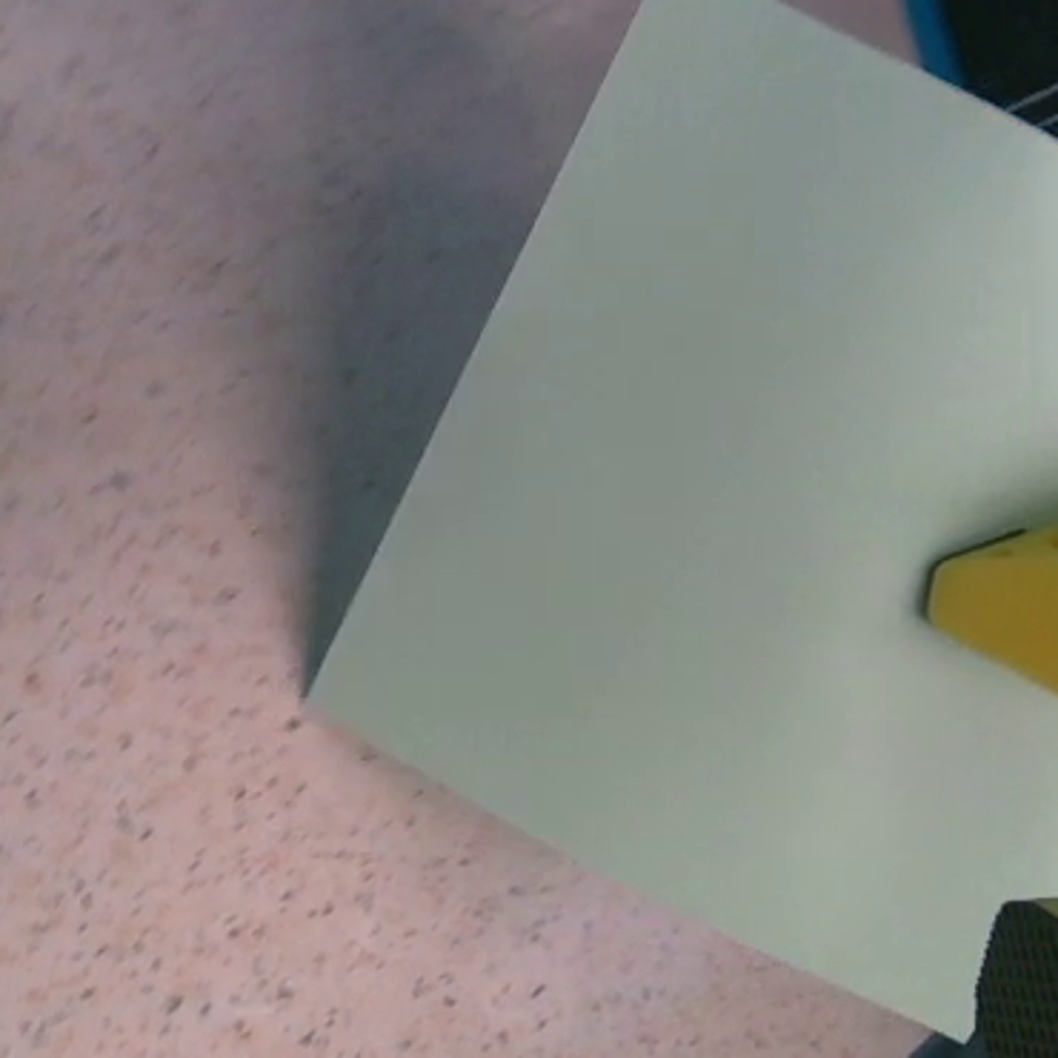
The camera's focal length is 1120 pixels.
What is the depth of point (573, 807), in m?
0.263
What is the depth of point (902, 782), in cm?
25.6
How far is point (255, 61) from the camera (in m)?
0.320
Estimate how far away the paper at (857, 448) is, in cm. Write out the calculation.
Real size ≈ 18.8 cm
Endpoints: (643, 893), (1016, 120)
Apparent size = √((1016 − 643)² + (893 − 120)²) = 858 px
Depth = focal length × real size ÷ apparent size = 1120 × 18.8 ÷ 858 = 24.5 cm
